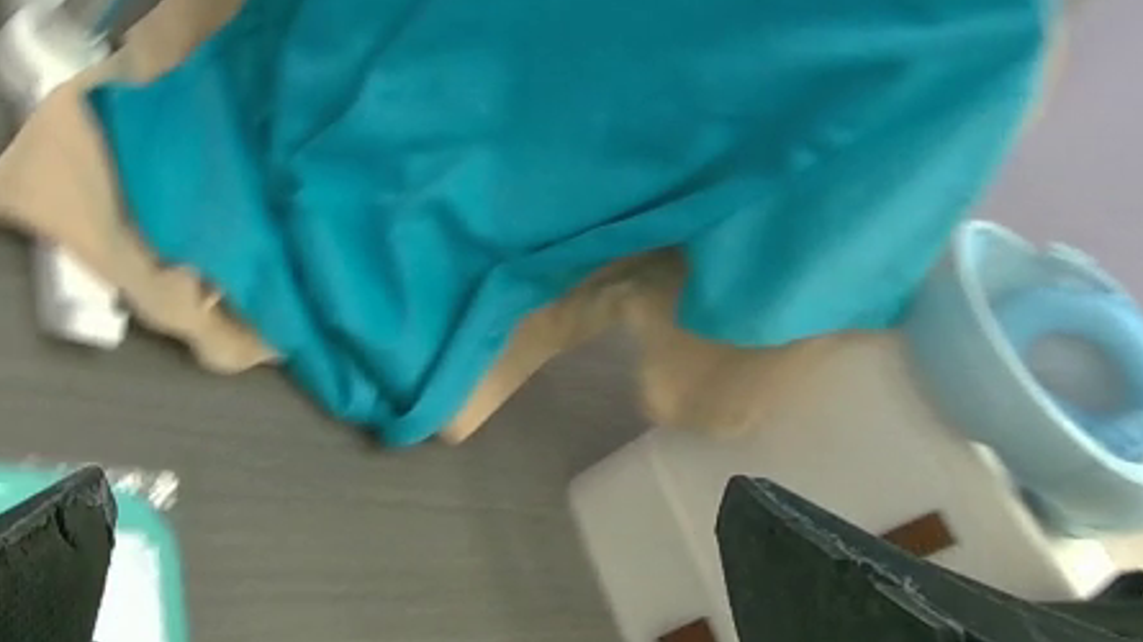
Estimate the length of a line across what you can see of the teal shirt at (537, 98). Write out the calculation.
Actual span ≈ 46.4 cm
Edge pixels: (93, 98), (1031, 98)
Apparent span = 1031 − 93 = 938 px
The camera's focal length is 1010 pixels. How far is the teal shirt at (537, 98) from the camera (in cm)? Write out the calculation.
Distance = focal length × actual span ÷ apparent span = 1010 × 46.4 ÷ 938 = 50.0 cm
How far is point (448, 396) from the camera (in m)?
0.578
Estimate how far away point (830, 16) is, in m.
0.478
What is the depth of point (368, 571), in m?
0.532
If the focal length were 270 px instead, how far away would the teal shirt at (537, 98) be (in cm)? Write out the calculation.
Distance = focal length × actual span ÷ apparent span = 270 × 46.4 ÷ 938 = 13.4 cm
